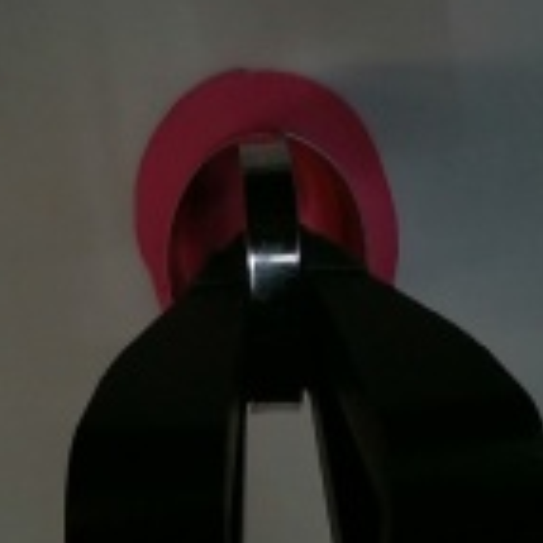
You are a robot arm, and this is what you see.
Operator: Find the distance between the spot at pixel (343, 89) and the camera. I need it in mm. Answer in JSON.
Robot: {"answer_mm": 196}
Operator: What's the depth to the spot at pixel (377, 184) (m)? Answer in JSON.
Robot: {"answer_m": 0.201}
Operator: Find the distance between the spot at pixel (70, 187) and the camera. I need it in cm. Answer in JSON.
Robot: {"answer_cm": 19.5}
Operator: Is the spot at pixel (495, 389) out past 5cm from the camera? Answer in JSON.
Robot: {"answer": true}
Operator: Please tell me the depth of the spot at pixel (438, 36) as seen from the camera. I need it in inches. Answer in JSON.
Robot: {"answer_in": 7.7}
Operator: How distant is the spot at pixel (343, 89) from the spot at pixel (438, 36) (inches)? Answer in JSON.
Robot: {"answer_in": 1.3}
